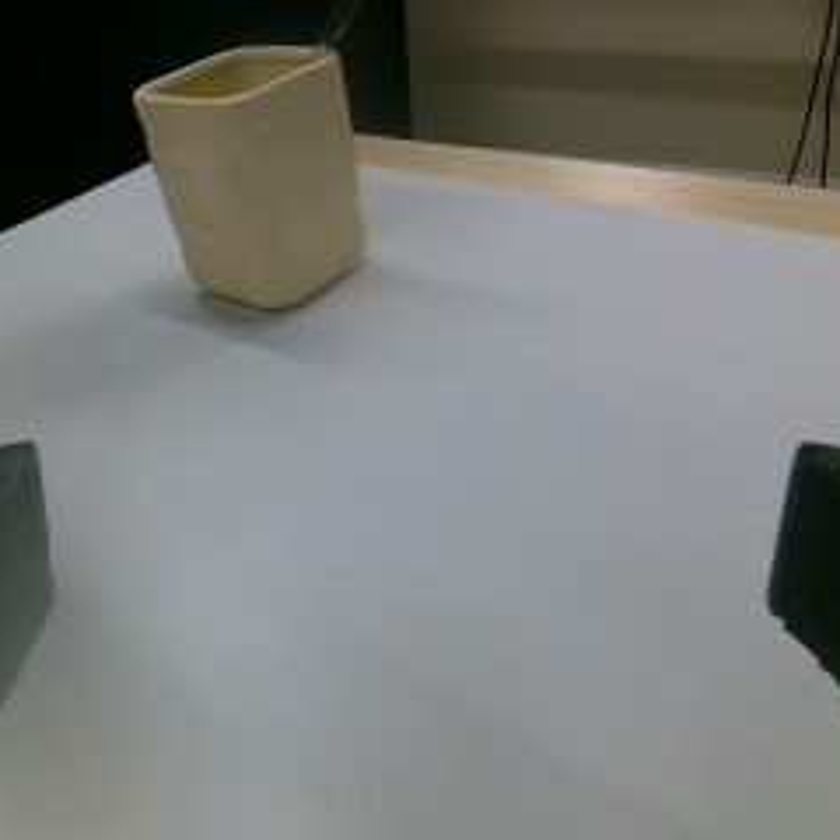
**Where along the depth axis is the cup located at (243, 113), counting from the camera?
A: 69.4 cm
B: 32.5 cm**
B

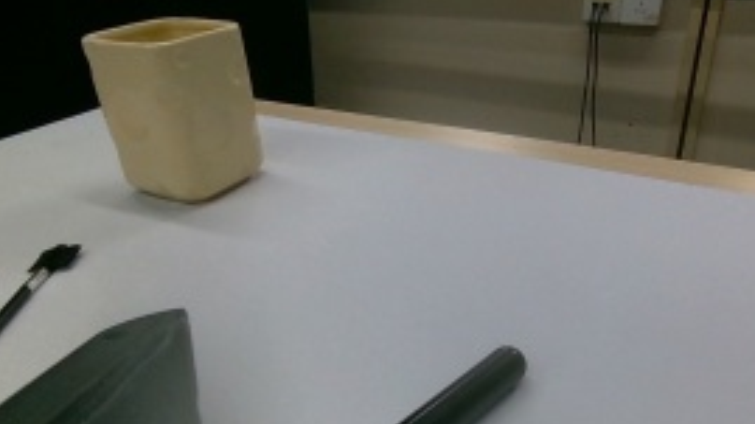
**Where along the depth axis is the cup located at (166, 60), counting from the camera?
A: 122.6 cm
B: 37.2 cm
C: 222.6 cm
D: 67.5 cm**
B

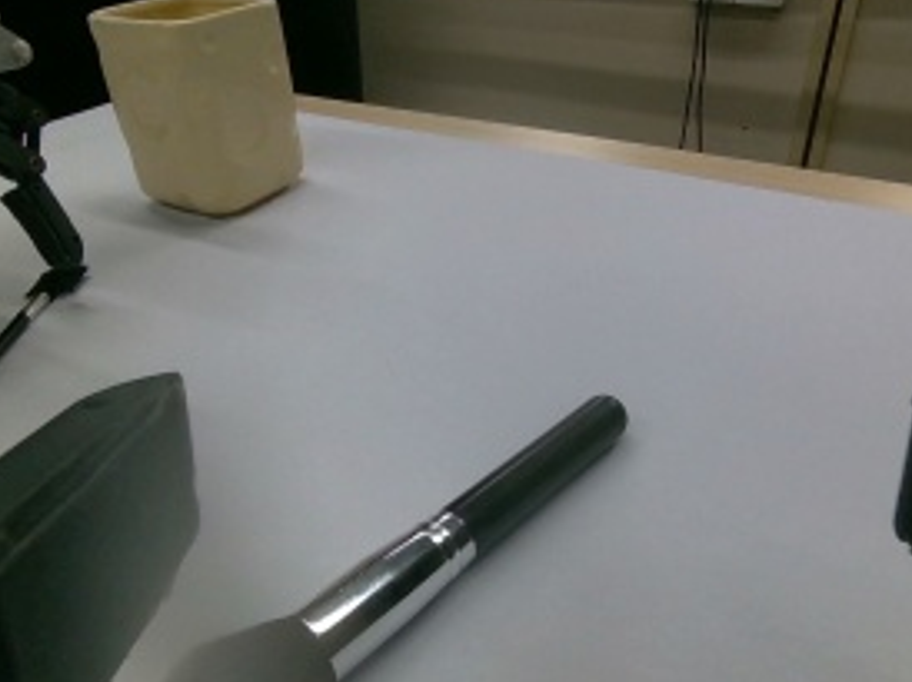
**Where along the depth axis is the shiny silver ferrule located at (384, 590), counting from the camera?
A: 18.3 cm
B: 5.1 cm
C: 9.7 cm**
A

